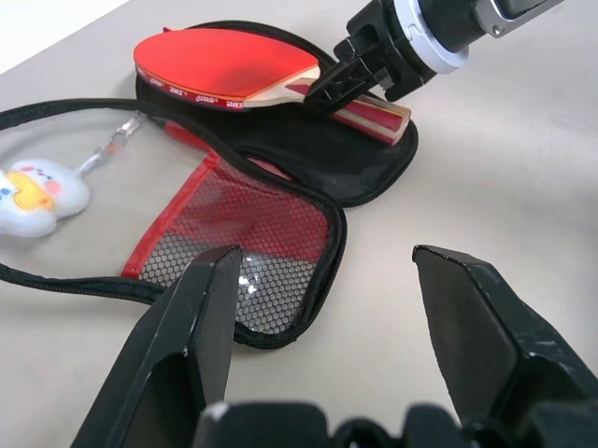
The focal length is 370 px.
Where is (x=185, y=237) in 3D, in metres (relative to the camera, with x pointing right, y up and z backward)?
(-0.071, -0.007, -0.233)

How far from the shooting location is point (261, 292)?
0.217m

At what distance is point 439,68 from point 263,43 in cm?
19.4

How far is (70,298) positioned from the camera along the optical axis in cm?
21.7

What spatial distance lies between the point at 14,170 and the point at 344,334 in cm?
22.6

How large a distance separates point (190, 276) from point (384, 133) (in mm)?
243

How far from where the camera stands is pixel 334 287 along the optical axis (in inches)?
8.94

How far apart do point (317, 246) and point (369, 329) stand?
0.197 ft

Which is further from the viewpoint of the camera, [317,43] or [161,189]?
[317,43]

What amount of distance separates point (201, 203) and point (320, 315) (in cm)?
10.7

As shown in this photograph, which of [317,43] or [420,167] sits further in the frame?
[317,43]

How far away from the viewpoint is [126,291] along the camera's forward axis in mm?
200

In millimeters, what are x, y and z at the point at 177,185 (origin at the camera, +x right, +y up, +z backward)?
(-89, 31, -271)

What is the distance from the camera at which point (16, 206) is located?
0.218m

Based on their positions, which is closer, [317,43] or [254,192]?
[254,192]

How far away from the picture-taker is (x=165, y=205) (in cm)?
26.1

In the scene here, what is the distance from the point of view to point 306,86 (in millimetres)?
295

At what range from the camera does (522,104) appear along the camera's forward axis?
0.323 meters

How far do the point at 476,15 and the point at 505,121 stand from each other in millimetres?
145

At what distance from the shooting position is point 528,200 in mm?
266

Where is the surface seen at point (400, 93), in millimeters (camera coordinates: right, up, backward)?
(65, 85, -236)
